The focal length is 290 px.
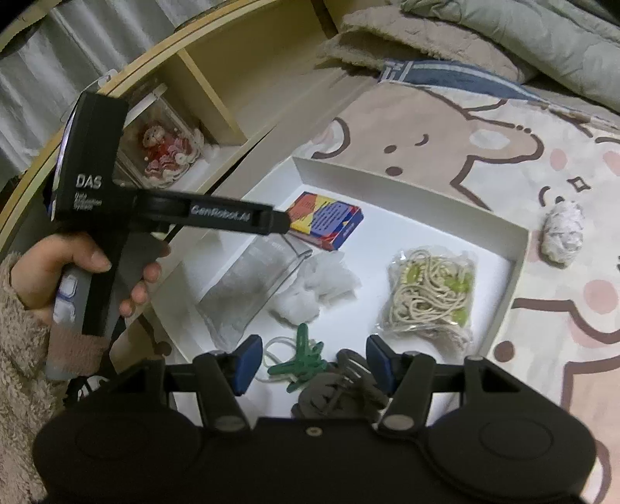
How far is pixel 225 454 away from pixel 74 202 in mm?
142

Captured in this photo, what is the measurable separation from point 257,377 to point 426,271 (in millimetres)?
190

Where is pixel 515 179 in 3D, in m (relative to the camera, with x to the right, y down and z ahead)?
(0.262, -0.120, 0.300)

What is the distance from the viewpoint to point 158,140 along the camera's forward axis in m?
0.53

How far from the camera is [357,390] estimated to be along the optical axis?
194 mm

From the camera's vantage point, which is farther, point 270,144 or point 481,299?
point 270,144

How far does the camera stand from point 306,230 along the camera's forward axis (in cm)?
33.2

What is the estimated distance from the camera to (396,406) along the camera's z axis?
0.06 metres

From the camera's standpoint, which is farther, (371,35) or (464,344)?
(371,35)

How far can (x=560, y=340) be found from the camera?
0.603 ft

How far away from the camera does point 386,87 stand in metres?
0.48

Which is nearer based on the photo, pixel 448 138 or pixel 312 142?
pixel 448 138

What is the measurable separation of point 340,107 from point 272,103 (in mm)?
200

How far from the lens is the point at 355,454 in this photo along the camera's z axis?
0.05 metres

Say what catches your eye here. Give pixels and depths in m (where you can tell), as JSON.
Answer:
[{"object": "white shallow box", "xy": [407, 182]}, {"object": "crumpled white wad", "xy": [562, 233], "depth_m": 0.208}, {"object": "colourful card box", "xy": [324, 221], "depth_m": 0.331}, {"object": "clear case", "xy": [162, 152]}, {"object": "clear pouch", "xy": [251, 287]}]

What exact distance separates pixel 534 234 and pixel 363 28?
0.57 metres

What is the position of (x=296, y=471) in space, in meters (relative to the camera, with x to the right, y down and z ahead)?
(-0.004, 0.036, 0.044)

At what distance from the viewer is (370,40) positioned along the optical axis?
531 mm
